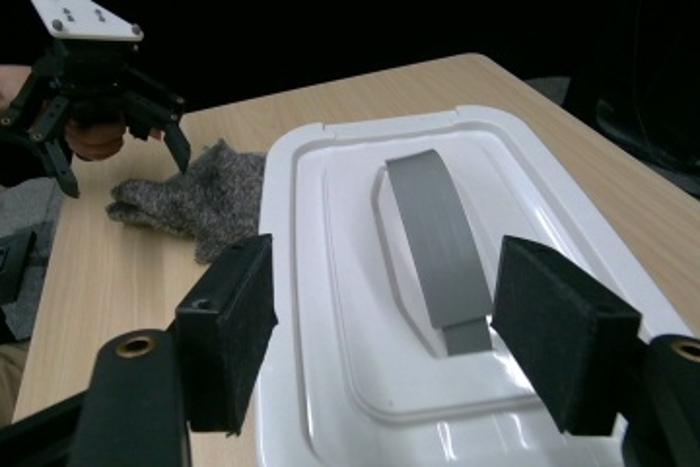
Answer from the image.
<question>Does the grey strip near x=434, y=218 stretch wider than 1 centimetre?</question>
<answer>Yes</answer>
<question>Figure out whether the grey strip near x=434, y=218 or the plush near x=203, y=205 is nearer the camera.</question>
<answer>grey strip</answer>
